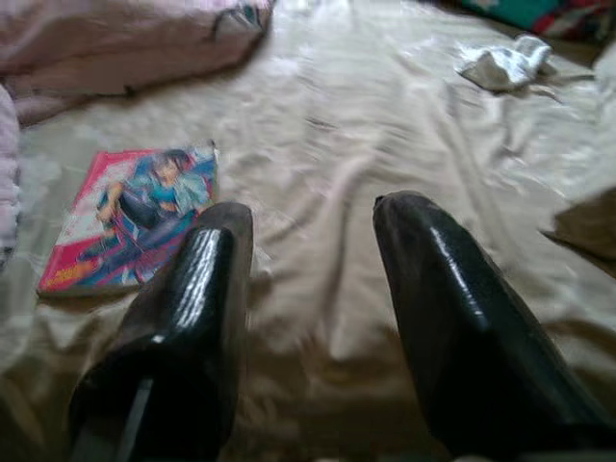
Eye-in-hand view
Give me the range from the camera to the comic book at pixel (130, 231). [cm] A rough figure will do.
~32 cm
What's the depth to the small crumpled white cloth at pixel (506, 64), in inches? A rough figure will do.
~23 in
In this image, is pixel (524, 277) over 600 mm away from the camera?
no
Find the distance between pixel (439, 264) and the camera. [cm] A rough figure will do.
~7 cm
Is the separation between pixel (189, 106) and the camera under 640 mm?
yes
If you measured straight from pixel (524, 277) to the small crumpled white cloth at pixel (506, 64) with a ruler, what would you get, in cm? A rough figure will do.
~41 cm
